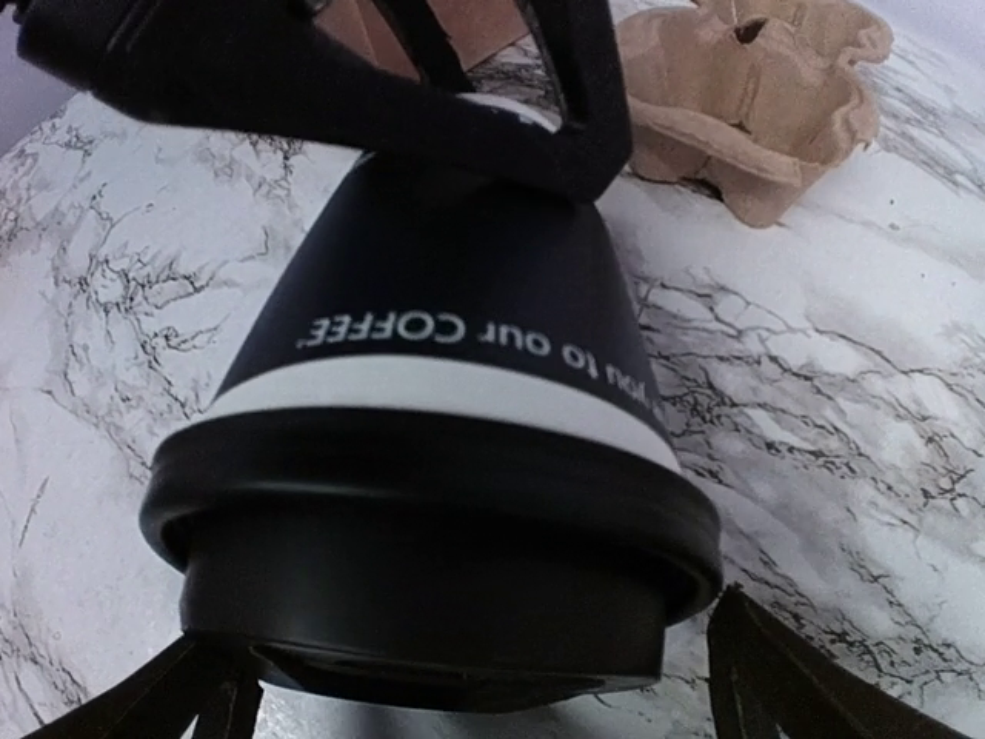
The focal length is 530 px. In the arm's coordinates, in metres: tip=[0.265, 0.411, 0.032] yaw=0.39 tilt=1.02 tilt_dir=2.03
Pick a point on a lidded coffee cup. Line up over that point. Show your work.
Lidded coffee cup: at (447, 370)
Where the gripper would land: (486, 634)
Gap right in the picture: about 0.001 m
Gap up in the picture: about 0.024 m
Picture right, in the arm's axes = (cos(yaw), sin(yaw)) = (cos(0.39), sin(0.39)) = (0.925, 0.380)
Picture up, in the arm's axes = (-sin(yaw), cos(yaw)) = (-0.380, 0.925)
Move = gap right * picture right + gap up * picture up = 0.001 * (0.925, 0.380) + 0.024 * (-0.380, 0.925) = (-0.008, 0.023) m
Goal = tip + move = (0.265, 0.411) + (-0.008, 0.023) = (0.257, 0.434) m
Length of the move = sqrt((-0.008)^2 + 0.023^2) = 0.024 m
Lined up before moving (within 0.02 m)? 0.024 >= 0.02, so no
